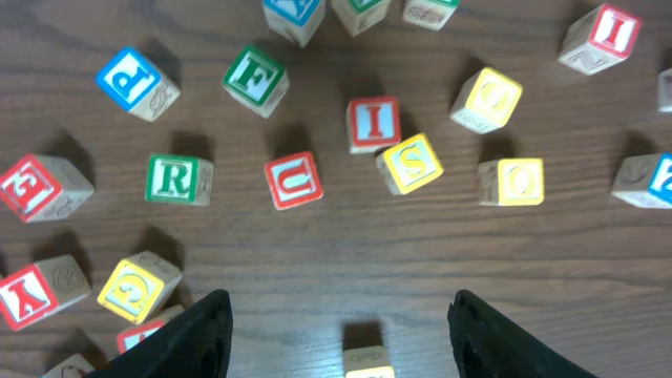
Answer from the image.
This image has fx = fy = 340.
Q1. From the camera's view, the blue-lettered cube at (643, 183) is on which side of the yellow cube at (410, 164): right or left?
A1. Right

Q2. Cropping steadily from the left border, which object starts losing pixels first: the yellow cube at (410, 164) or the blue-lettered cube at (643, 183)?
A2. The yellow cube

